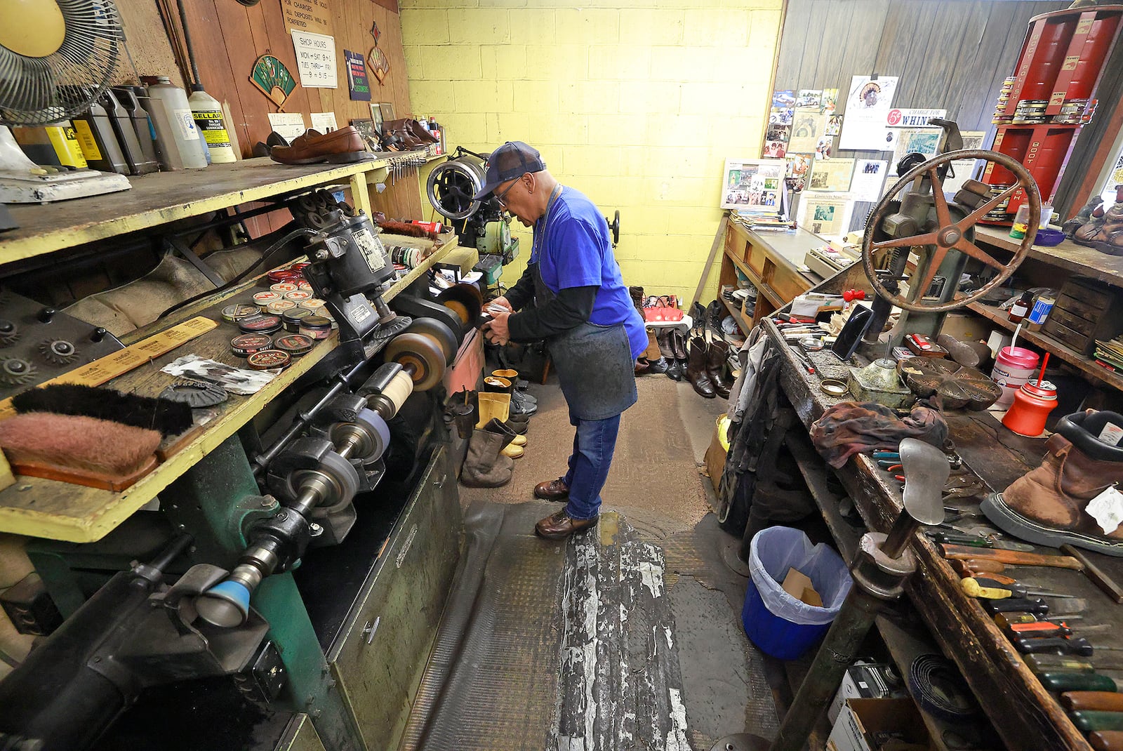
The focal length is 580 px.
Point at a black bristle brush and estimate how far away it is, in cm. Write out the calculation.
Location: (106, 406)
Edges: (14, 397), (191, 417)
Apparent size = sqrt((191 - 14)^2 + (417 - 397)^2) = 178 px
Actual size: about 20.3 cm
Distance from the camera = focal length * actual size / apparent size = 580 * 20.3 / 178 = 66.1 cm
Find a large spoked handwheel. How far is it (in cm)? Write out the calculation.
Location: (947, 232)
Edges: (873, 284), (1027, 174)
Apparent size = sqrt((1027 - 873)^2 + (284 - 174)^2) = 189 px
Actual size: about 36.6 cm
Distance from the camera = focal length * actual size / apparent size = 580 * 36.6 / 189 = 112.3 cm
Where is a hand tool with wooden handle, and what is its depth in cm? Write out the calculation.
Location: (1011, 557)
Edges: (940, 549), (1083, 565)
Apparent size = sqrt((1083 - 940)^2 + (565 - 549)^2) = 144 px
Actual size: about 20.3 cm
Distance from the camera = focal length * actual size / apparent size = 580 * 20.3 / 144 = 81.8 cm
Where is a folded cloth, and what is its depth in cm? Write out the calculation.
Location: (873, 430)
Edges: (811, 434), (947, 423)
Apparent size = sqrt((947 - 811)^2 + (434 - 423)^2) = 136 px
Actual size: about 24.6 cm
Distance from the camera = focal length * actual size / apparent size = 580 * 24.6 / 136 = 104.9 cm
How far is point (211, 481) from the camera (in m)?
0.735
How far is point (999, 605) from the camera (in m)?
0.762
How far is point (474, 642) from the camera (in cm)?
138.1
